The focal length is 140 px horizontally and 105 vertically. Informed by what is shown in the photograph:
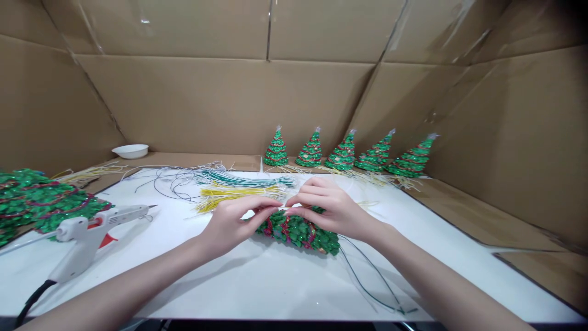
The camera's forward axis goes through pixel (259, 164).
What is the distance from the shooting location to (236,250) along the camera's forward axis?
24.8 centimetres

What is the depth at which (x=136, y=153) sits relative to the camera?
0.592 m

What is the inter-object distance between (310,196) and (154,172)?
20.03 inches

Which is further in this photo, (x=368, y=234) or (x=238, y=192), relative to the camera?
(x=238, y=192)

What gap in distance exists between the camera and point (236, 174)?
49.3 centimetres

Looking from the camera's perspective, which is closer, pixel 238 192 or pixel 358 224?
pixel 358 224

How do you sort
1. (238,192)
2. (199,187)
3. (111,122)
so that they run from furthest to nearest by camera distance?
(111,122) > (199,187) > (238,192)

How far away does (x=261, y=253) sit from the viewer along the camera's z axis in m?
0.245

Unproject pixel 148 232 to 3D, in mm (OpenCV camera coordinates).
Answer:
(-212, 173, 275)

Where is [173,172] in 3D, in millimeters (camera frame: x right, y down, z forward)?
(-294, 35, 492)

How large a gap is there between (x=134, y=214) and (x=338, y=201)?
1.131 ft

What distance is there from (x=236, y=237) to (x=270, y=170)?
0.369 meters

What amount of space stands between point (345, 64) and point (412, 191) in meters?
0.550

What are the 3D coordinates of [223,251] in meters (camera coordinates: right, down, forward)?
(-0.043, 0.138, 0.173)

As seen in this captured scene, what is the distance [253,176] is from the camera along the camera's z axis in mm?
491

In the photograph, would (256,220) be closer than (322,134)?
Yes

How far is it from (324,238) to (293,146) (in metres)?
0.508

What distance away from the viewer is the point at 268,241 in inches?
10.41

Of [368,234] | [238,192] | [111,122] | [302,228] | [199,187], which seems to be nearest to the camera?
[368,234]

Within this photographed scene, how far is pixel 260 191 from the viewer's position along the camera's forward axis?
369 millimetres

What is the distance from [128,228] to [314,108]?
2.376ft

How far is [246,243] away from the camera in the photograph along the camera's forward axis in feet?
0.854

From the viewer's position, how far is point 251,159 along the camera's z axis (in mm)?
624
